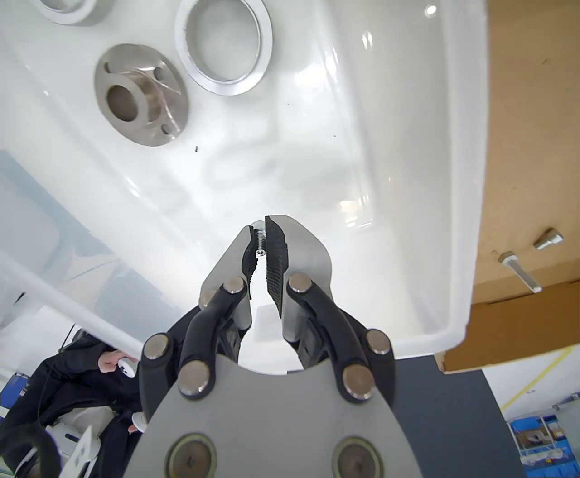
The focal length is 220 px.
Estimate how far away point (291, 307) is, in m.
0.084
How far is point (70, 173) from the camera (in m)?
0.172
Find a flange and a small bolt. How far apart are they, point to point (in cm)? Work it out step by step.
Flange: at (140, 94), depth ≈ 11.1 cm
Small bolt: at (259, 240), depth ≈ 12.5 cm
Difference across the image ≈ 9.8 cm
Depth difference = 12.5 − 11.1 = 1.4 cm
Distance = √(difference across the image² + depth difference²) = √(9.8² + 1.4²) = 9.9 cm
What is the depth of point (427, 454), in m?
0.595
